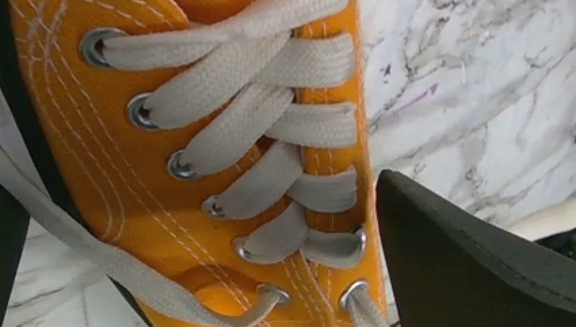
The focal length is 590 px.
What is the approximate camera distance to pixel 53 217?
0.415ft

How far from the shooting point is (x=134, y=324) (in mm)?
221

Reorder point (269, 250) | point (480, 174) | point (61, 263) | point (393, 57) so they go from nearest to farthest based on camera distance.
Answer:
point (269, 250)
point (61, 263)
point (393, 57)
point (480, 174)

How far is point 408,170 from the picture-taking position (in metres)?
0.291

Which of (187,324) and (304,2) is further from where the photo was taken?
(187,324)

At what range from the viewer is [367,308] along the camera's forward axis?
0.158m

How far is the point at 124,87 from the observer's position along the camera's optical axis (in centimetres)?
10.1

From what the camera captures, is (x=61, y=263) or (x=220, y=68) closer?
(x=220, y=68)

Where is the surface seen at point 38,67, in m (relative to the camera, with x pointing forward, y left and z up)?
(0.097, 0.043, 0.017)

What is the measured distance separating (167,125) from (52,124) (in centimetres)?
2.2

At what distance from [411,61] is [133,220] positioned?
0.148 metres

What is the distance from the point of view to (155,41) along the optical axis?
95mm

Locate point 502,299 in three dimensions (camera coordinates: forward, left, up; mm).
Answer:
(87, -30, -19)

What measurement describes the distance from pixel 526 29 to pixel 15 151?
24.7 cm

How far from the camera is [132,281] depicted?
140 millimetres

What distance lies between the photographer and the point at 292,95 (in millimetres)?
114

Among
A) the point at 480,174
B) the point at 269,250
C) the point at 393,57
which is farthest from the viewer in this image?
the point at 480,174

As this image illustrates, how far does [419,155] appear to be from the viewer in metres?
0.289

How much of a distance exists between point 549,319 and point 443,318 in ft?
0.116

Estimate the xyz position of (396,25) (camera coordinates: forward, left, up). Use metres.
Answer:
(0.216, -0.039, 0.051)

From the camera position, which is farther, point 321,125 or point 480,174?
point 480,174

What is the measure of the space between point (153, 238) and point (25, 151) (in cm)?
3.4

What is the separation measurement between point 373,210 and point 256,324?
45 millimetres
